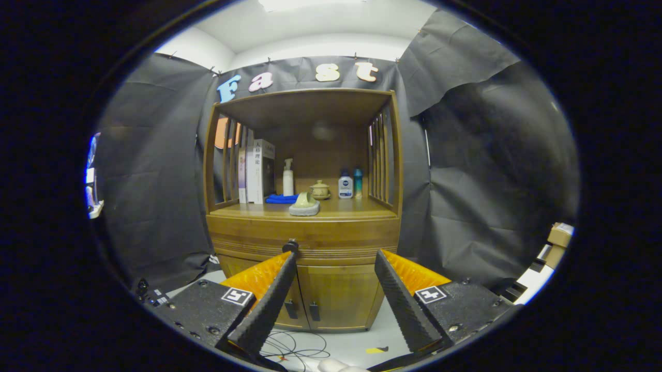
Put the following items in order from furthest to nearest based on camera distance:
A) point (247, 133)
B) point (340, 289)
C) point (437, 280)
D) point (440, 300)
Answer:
point (247, 133), point (340, 289), point (437, 280), point (440, 300)

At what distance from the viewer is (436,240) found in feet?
2.667

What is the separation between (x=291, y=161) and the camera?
69.8 centimetres

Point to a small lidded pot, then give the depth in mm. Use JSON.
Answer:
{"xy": [320, 190], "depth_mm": 667}

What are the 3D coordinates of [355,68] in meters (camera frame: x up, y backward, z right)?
(1.147, -1.003, 0.156)

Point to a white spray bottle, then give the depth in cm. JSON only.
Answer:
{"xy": [288, 177], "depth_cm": 68.3}

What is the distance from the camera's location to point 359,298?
427mm

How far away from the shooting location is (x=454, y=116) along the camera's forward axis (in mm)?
688

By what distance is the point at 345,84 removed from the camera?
3.352 feet

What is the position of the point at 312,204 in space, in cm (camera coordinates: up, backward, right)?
(-3.4, -43.1, -6.1)

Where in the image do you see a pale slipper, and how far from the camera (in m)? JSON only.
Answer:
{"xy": [304, 204], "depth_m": 0.419}

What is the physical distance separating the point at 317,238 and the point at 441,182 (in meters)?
0.833

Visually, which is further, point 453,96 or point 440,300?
point 453,96

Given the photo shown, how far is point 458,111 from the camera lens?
2.099 feet

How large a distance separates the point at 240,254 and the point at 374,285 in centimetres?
39.8

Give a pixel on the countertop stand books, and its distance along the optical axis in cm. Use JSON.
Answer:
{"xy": [257, 172], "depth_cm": 56.4}

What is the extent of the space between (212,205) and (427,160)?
1.145 metres

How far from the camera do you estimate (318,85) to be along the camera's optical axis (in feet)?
3.321

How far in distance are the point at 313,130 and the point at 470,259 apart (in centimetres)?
101.7

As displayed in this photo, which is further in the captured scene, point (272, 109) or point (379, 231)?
point (272, 109)

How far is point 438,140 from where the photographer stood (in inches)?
34.38

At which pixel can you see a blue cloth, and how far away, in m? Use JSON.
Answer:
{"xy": [280, 198], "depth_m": 0.602}

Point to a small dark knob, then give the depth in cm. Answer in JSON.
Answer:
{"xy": [289, 246], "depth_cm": 35.6}
